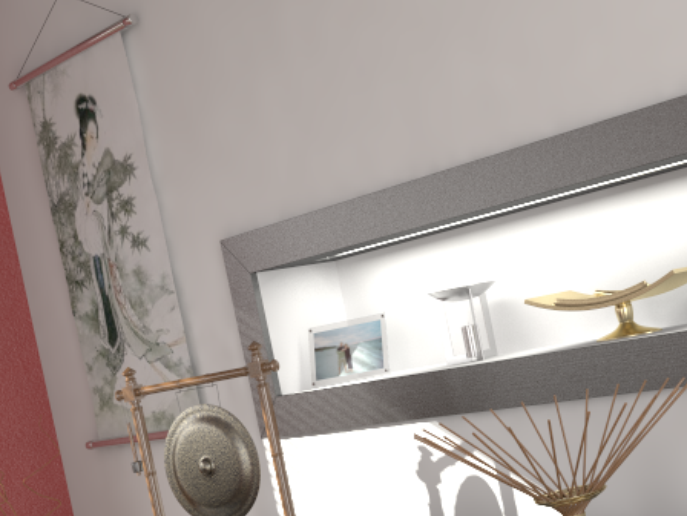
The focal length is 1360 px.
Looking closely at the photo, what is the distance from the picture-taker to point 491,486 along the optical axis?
2874mm

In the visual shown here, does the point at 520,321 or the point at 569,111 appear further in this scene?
the point at 520,321

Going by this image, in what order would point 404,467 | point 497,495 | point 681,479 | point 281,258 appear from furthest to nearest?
1. point 281,258
2. point 404,467
3. point 497,495
4. point 681,479

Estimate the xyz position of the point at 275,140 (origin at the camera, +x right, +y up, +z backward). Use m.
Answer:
(-0.16, 0.28, -3.30)

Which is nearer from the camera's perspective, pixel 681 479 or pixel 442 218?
pixel 681 479

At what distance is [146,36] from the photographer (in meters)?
3.67

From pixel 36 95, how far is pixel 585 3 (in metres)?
2.06

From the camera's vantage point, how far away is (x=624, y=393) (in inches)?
101

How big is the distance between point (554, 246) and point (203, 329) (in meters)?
1.08

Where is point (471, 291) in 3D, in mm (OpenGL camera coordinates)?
(284, -73, -3017)

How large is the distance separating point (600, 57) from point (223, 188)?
4.13 feet

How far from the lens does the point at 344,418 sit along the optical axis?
10.5 ft

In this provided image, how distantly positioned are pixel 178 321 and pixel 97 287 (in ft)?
1.33

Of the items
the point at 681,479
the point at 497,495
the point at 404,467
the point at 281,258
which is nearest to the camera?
the point at 681,479

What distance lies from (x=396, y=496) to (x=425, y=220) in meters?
0.67

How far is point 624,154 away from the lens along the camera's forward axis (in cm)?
247

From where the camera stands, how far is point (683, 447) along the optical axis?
2.46 m

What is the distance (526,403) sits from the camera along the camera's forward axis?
8.98 feet

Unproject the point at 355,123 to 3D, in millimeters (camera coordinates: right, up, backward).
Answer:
(28, 297, -3076)

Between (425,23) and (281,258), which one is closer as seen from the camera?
(425,23)

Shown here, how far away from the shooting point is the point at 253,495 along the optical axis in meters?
3.01

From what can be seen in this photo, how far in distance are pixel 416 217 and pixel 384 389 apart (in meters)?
0.42

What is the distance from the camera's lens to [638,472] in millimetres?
2554
